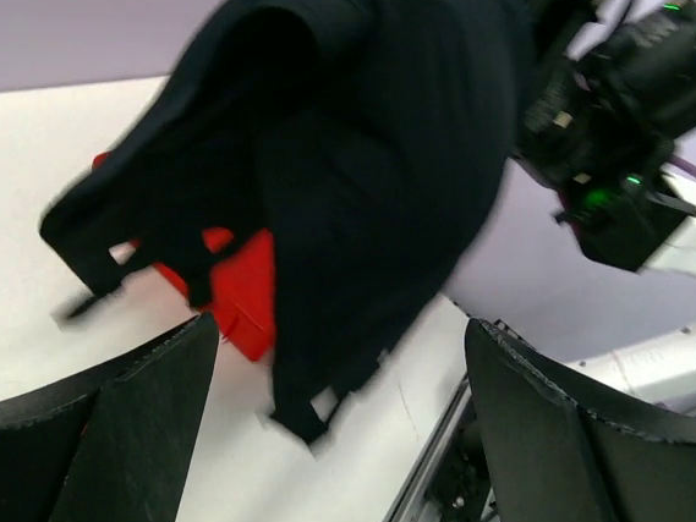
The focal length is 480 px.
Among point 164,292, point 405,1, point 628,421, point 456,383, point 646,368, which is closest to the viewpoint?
point 628,421

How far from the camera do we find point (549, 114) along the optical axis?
0.849 feet

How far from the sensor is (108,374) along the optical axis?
97 millimetres

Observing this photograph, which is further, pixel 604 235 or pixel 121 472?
pixel 604 235

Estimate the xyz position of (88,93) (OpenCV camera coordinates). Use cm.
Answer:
(-37.9, -24.5, 70.6)

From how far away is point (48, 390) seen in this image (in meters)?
0.089

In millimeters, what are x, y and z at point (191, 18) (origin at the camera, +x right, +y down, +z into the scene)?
(-257, -397, 792)

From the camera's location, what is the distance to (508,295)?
0.811m

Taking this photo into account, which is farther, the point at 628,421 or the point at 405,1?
the point at 405,1

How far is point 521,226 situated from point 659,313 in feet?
0.793

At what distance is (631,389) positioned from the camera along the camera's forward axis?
0.438 meters

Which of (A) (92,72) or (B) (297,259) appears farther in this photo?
(A) (92,72)

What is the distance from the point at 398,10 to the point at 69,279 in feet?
1.563

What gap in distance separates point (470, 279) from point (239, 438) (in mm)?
502

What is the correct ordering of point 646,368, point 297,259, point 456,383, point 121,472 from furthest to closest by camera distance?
1. point 456,383
2. point 646,368
3. point 297,259
4. point 121,472

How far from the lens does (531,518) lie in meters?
0.092

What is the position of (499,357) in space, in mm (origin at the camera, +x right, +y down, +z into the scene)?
(36, 23, 114)

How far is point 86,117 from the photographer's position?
0.670 meters

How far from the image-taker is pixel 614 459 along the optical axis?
0.062 m

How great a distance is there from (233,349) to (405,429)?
0.759 feet

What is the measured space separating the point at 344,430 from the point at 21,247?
0.394m

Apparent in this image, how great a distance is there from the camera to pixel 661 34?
25.5 centimetres

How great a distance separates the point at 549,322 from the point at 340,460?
1.517ft
